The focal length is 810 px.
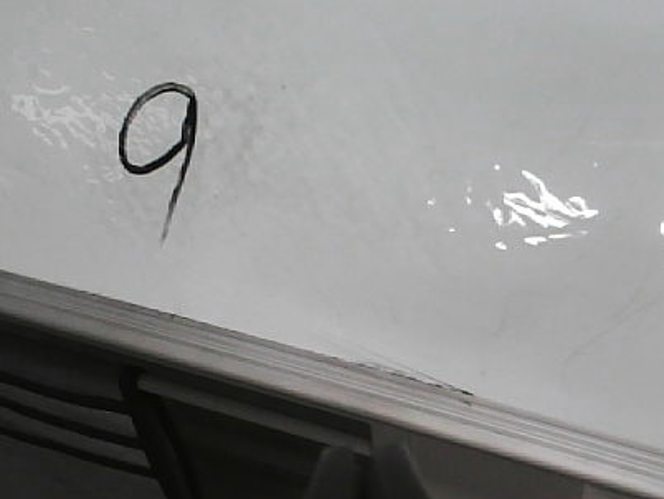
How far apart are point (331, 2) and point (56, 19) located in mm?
124

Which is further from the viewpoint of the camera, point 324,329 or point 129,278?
point 129,278

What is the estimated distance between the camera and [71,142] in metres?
0.36

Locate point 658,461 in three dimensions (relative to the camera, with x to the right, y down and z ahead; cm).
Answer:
(11.8, 7.7, 28.8)

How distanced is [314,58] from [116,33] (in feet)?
0.29

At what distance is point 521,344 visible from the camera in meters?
0.30

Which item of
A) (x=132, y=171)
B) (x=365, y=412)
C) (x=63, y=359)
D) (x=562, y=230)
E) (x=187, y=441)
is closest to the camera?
(x=562, y=230)

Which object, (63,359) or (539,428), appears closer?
(539,428)

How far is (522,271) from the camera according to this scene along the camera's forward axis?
11.76 inches

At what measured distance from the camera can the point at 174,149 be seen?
0.34m

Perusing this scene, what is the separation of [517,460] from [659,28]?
16.2 centimetres

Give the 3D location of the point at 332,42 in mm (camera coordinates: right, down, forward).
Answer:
(0, -79, 314)

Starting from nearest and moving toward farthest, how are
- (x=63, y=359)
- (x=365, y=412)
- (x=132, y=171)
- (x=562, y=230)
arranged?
(x=562, y=230) < (x=365, y=412) < (x=132, y=171) < (x=63, y=359)

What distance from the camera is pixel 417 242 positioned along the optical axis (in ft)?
1.02

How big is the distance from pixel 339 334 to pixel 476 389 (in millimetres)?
59

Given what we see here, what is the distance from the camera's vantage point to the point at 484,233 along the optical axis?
30.2cm

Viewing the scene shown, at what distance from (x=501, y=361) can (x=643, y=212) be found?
0.07 metres

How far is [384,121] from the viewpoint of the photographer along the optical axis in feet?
1.02

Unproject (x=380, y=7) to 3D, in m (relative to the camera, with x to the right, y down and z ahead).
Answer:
(0.018, -0.090, 0.306)

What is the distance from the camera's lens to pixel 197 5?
0.33m

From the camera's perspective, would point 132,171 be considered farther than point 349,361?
Yes

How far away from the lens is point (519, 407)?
11.97 inches

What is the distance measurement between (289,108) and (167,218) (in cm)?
7.3
